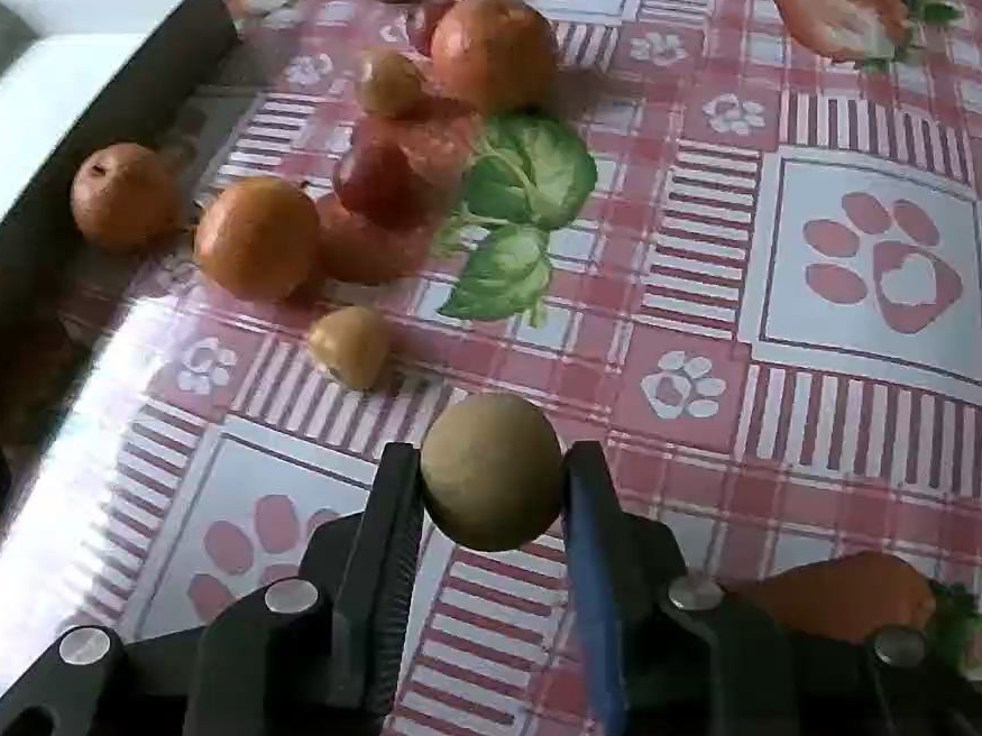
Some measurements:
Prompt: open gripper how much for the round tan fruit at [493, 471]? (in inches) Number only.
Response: 1.0

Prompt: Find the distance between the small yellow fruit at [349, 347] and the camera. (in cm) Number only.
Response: 16.5

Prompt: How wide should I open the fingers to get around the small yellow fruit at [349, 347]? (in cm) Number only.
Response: 2.1

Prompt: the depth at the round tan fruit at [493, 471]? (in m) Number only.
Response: 0.110

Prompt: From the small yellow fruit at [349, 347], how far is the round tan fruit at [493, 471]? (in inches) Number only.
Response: 2.7

